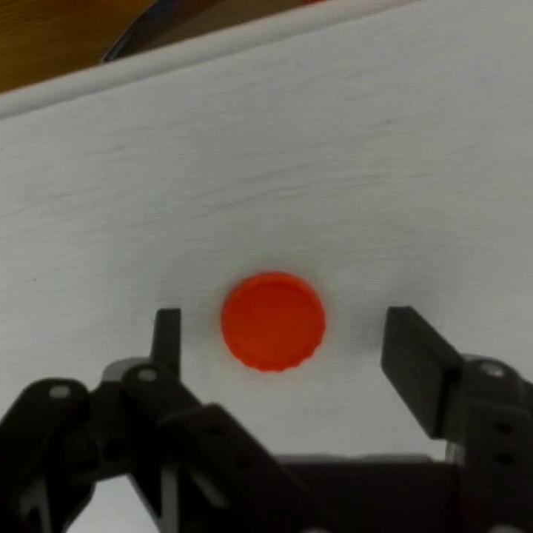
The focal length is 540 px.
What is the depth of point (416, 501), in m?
0.088
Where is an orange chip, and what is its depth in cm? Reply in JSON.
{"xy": [272, 321], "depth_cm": 17.1}
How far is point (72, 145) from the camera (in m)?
0.159
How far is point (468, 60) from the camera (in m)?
0.149
